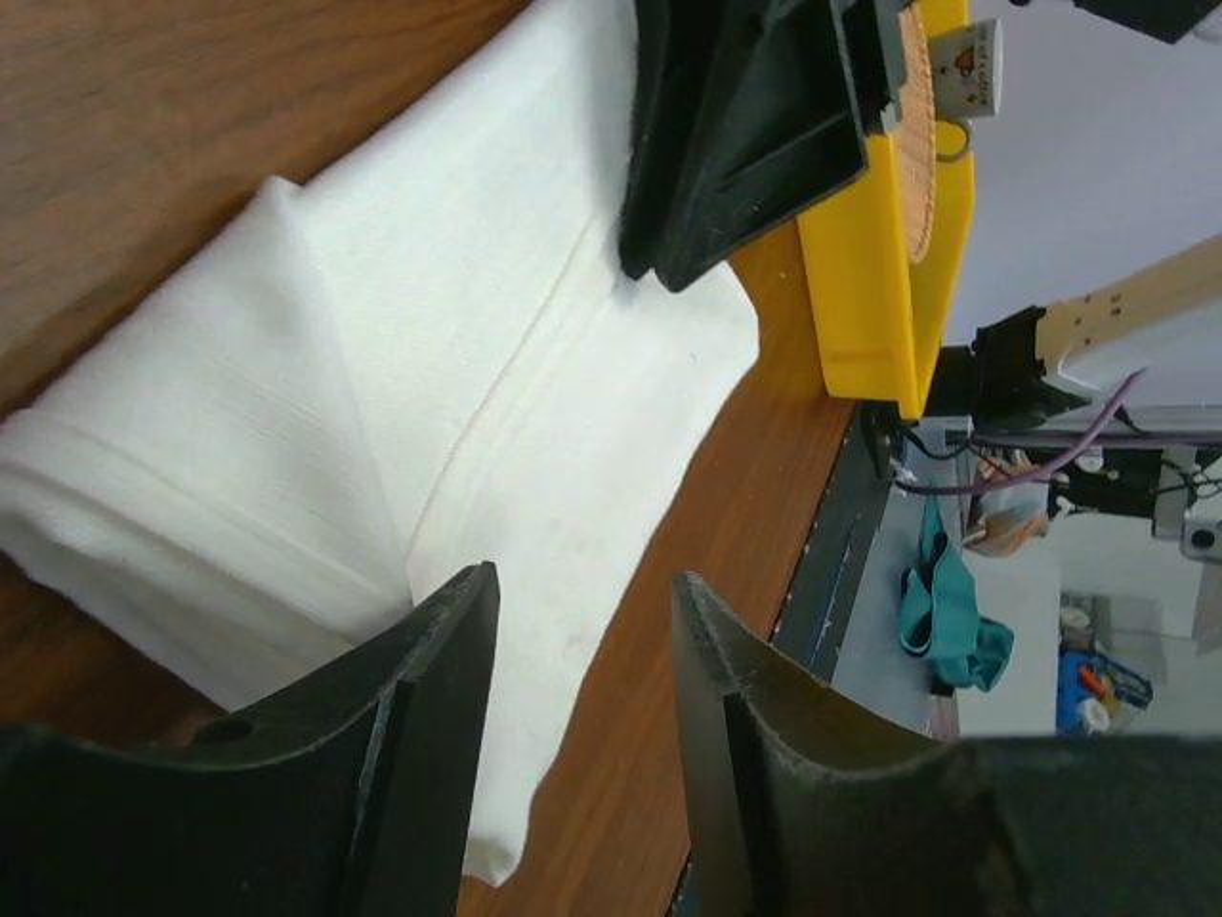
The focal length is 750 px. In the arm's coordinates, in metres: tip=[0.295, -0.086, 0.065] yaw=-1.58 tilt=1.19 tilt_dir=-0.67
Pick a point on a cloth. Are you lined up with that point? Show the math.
Cloth: at (409, 377)
Spot straight below the gripper: (404, 564)
Error right in the image ≈ 0.002 m
Error up in the image ≈ 0.044 m
Image right, in the arm's axes = (cos(yaw), sin(yaw)) = (cos(-1.58), sin(-1.58)) = (-0.009, -1.000)
Image up, in the arm's axes = (-sin(yaw), cos(yaw)) = (1.000, -0.009)
Move = error right * image right + error up * image up = 0.002 * (-0.009, -1.000) + 0.044 * (1.000, -0.009) = (0.044, -0.002) m
Target = tip + move = (0.295, -0.086) + (0.044, -0.002) = (0.339, -0.088) m
Length of the move = sqrt(0.044^2 + (-0.002)^2) = 0.044 m
Lined up (within 0.02 m)? 0.044 >= 0.02, so no
